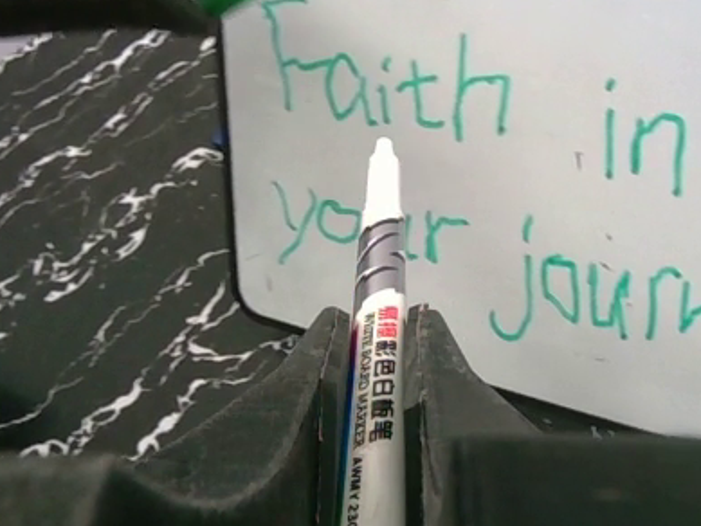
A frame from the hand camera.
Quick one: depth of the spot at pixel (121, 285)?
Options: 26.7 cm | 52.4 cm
52.4 cm
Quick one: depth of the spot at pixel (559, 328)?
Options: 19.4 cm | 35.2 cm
35.2 cm
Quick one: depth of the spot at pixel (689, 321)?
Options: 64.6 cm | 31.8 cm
31.8 cm
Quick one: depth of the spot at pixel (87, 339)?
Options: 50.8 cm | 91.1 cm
50.8 cm
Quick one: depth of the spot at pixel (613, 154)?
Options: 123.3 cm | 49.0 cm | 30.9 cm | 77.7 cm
30.9 cm
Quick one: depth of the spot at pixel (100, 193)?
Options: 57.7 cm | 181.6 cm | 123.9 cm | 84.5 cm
57.7 cm
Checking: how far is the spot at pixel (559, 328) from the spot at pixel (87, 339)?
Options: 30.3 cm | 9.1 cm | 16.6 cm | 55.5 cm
30.3 cm
